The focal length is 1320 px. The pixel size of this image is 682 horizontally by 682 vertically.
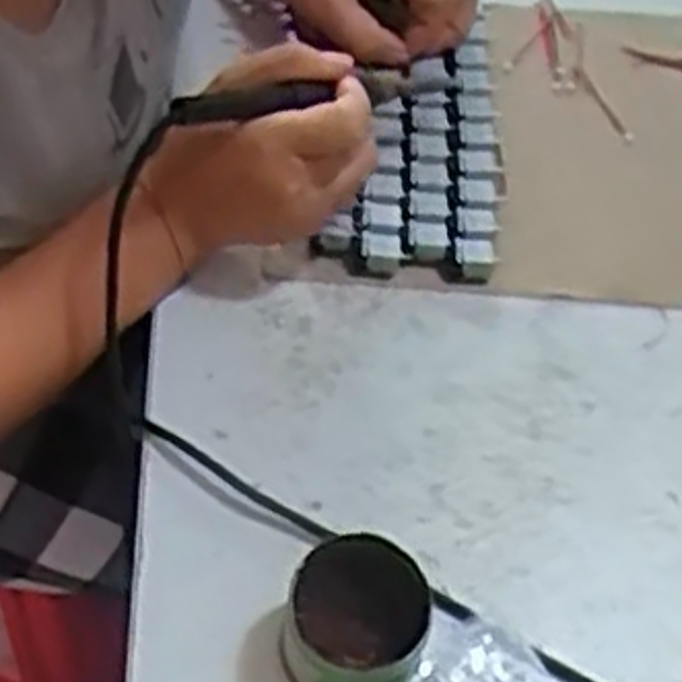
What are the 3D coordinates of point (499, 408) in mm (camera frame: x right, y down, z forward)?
(74, 32, 629)

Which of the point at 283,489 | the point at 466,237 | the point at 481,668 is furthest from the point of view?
the point at 466,237

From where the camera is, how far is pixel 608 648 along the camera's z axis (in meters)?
0.57

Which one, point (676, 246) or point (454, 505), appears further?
point (676, 246)

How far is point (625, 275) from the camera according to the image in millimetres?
674

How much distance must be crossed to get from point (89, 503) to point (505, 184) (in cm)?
29.9

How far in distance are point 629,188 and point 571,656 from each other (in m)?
0.26

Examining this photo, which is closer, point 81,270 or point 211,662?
point 211,662

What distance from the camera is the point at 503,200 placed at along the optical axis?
2.262 ft

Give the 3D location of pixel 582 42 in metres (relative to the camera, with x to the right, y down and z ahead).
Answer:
(0.141, -0.175, 0.774)

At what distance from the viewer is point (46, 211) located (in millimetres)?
630

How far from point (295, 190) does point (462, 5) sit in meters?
0.18

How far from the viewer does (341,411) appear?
62.6 cm

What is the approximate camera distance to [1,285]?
60.4cm

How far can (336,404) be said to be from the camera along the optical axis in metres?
0.63

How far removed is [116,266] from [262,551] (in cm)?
14.2

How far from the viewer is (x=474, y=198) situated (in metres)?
0.68

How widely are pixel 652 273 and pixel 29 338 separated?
31.1cm

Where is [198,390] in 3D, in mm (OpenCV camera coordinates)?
(-68, 23, 624)

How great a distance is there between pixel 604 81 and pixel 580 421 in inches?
9.01

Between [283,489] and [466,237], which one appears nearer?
[283,489]

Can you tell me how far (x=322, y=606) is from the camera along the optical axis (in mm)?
538

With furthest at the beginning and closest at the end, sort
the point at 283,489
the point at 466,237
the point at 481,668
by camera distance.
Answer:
the point at 466,237
the point at 283,489
the point at 481,668
